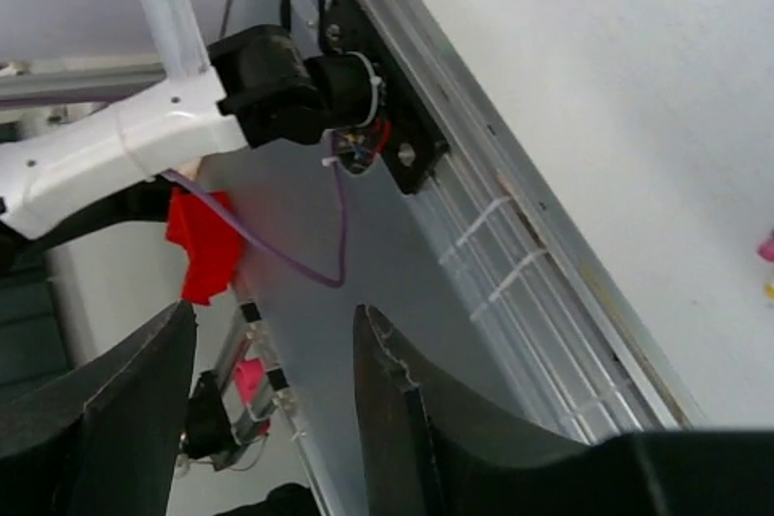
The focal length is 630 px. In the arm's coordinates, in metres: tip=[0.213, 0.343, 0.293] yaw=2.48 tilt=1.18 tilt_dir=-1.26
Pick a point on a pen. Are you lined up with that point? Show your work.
Pen: pixel (768, 252)
Going straight down, the gripper lands: right of the picture
Gap right in the picture: about -0.027 m
Gap up in the picture: about -0.037 m
Picture right, in the arm's axes = (cos(yaw), sin(yaw)) = (cos(2.48), sin(2.48)) = (-0.789, 0.614)
Picture up, in the arm's axes = (-sin(yaw), cos(yaw)) = (-0.614, -0.789)
Move = gap right * picture right + gap up * picture up = -0.027 * (-0.789, 0.614) + (-0.037) * (-0.614, -0.789) = (0.044, 0.013) m
New position = tip + move = (0.213, 0.343) + (0.044, 0.013) = (0.257, 0.356) m
Length of the move = sqrt(0.044^2 + 0.013^2) = 0.046 m
Lined up (within 0.02 m)? 0.046 >= 0.02, so no
